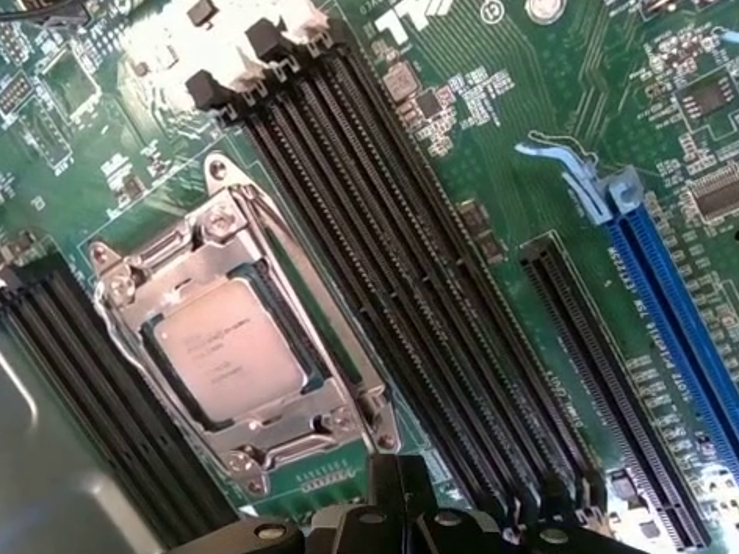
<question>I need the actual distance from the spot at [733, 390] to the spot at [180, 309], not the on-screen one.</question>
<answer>0.150 metres</answer>
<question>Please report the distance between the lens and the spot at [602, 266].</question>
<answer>0.152 metres</answer>
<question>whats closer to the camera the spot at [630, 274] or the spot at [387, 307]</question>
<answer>The spot at [630, 274]</answer>
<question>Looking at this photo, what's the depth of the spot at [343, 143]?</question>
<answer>0.157 metres</answer>
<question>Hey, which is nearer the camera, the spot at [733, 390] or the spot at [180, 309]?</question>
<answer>The spot at [733, 390]</answer>
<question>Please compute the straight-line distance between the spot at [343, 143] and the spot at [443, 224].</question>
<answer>0.032 metres</answer>
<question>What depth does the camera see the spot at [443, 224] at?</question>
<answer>0.156 metres</answer>
